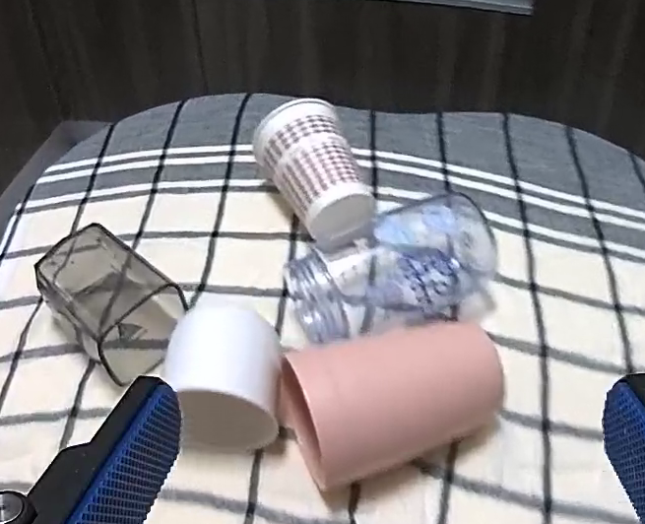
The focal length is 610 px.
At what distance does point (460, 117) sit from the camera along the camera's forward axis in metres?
0.55

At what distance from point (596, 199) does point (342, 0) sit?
0.66 meters

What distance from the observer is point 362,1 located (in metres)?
0.95

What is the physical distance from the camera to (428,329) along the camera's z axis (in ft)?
1.05

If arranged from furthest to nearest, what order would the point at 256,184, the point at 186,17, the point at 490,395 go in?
1. the point at 186,17
2. the point at 256,184
3. the point at 490,395

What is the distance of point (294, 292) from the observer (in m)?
0.36

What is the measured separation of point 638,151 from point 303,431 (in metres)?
0.95

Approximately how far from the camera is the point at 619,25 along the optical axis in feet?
2.81

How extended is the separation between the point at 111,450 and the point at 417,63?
3.318ft

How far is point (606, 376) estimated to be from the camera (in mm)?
354

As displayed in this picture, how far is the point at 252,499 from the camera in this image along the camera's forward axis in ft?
1.04

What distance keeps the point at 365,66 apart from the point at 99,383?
82.0 centimetres

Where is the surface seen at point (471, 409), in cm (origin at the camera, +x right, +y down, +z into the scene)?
(7.6, 7.8, 30.6)

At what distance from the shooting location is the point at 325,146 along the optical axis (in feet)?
1.42

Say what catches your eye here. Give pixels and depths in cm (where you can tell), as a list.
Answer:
- patterned paper cup (314, 163): 42.5 cm
- pink cup (393, 410): 28.9 cm
- clear printed glass (393, 272)
- smoky grey square cup (107, 292): 35.4 cm
- white cup (225, 370): 30.3 cm

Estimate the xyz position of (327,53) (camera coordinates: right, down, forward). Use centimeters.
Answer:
(0.4, -36.8, 103.5)

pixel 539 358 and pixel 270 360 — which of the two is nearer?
pixel 270 360

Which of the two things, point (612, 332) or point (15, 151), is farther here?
point (15, 151)
